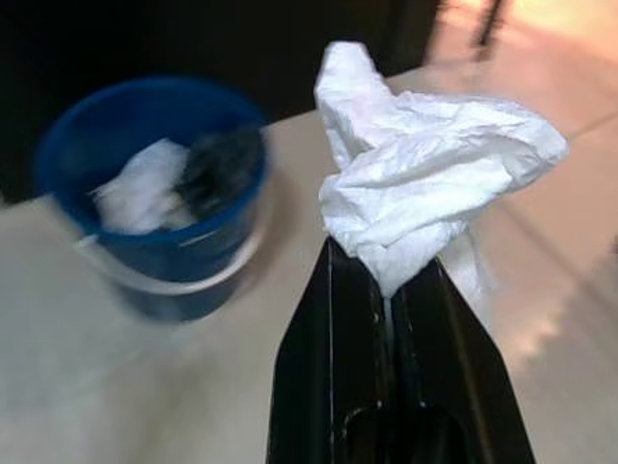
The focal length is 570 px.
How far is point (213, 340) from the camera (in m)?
0.851
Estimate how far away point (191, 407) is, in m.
0.789
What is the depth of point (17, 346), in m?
0.833
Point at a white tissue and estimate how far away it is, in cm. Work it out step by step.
Pixel: (137, 202)
Edge pixels: (95, 191), (175, 184)
Apparent span = √((175 − 95)² + (191 − 184)²) = 80 px
Physical span ≈ 12.1 cm
Depth = focal length × physical span ÷ apparent span = 570 × 12.1 ÷ 80 = 86.2 cm
